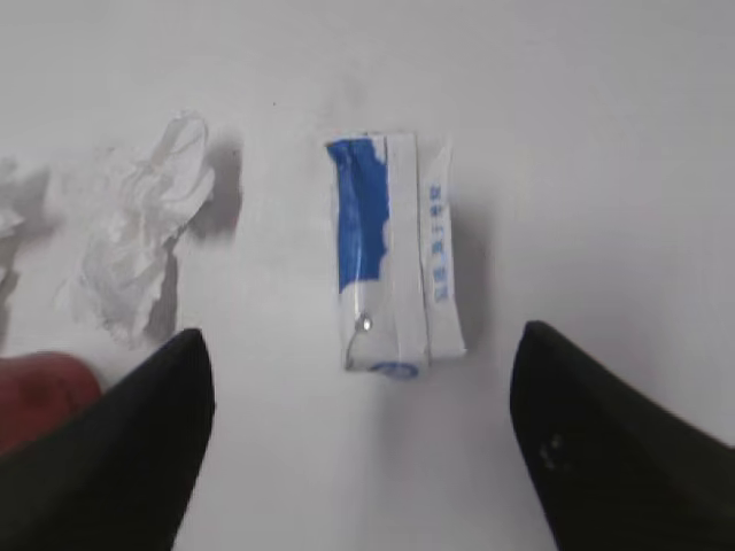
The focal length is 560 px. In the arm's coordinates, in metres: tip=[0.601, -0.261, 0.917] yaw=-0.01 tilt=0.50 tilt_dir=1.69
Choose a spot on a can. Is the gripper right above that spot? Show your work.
Can: pixel (35, 396)
Where the gripper would land: (370, 357)
Offset right in the image ≈ -0.127 m
Offset up in the image ≈ -0.020 m
Image right, in the arm's axes = (cos(yaw), sin(yaw)) = (cos(-0.01), sin(-0.01)) = (1.000, -0.010)
Image up, in the arm's axes = (-sin(yaw), cos(yaw)) = (0.010, 1.000)
Move = offset right · image right + offset up · image up = -0.127 · (1.000, -0.010) + (-0.020) · (0.010, 1.000) = (-0.127, -0.019) m
New position = tip + move = (0.601, -0.261) + (-0.127, -0.019) = (0.474, -0.280) m
Length of the move = √((-0.127)² + (-0.019)²) = 0.128 m
Lined up (within 0.02 m)? 0.128 ≥ 0.02, so no
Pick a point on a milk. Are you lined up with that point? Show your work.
Milk: pixel (393, 264)
Where the gripper would land: (370, 357)
Offset right in the image ≈ 0.006 m
Offset up in the image ≈ 0.024 m
Image right, in the arm's axes = (cos(yaw), sin(yaw)) = (cos(-0.01), sin(-0.01)) = (1.000, -0.010)
Image up, in the arm's axes = (-sin(yaw), cos(yaw)) = (0.010, 1.000)
Move = offset right · image right + offset up · image up = 0.006 · (1.000, -0.010) + 0.024 · (0.010, 1.000) = (0.006, 0.024) m
New position = tip + move = (0.601, -0.261) + (0.006, 0.024) = (0.607, -0.237) m
Length of the move = √(0.006² + 0.024²) = 0.025 m
Lined up (within 0.02 m)? 0.025 ≥ 0.02, so no
